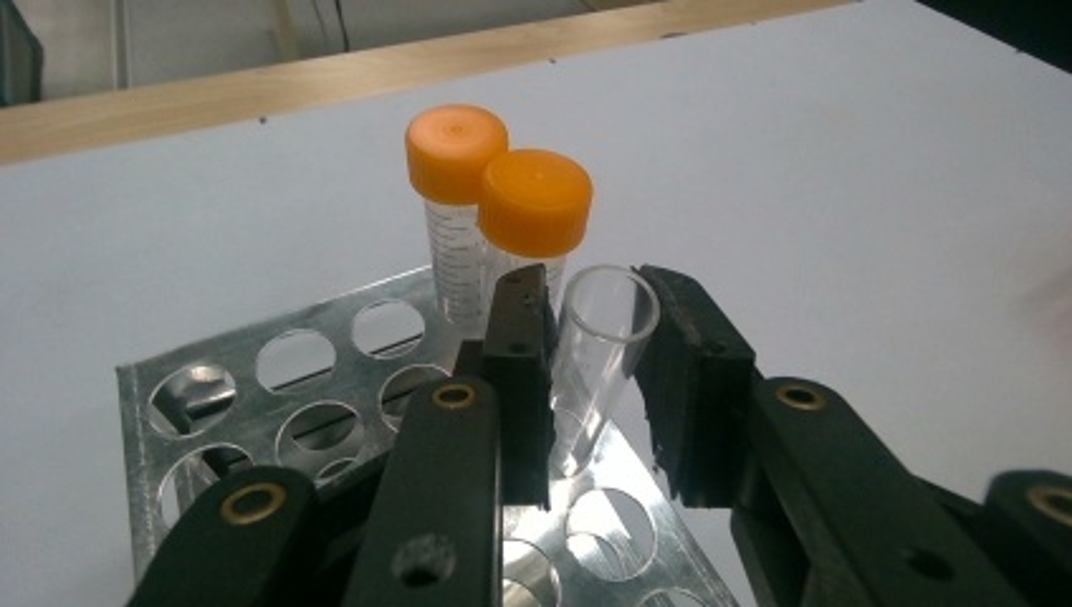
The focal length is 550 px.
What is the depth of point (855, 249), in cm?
29.0
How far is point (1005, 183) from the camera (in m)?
0.341
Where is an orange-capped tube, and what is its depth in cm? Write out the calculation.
Position in the image: (456, 135)
Edge pixels: (434, 281), (462, 104)
Size in the image = √((462 - 434)² + (281 - 104)²) = 179 px
Actual size ≈ 3.9 cm
Depth = focal length × actual size / size in the image = 550 × 3.9 / 179 = 12.0 cm
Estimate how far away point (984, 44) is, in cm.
46.9
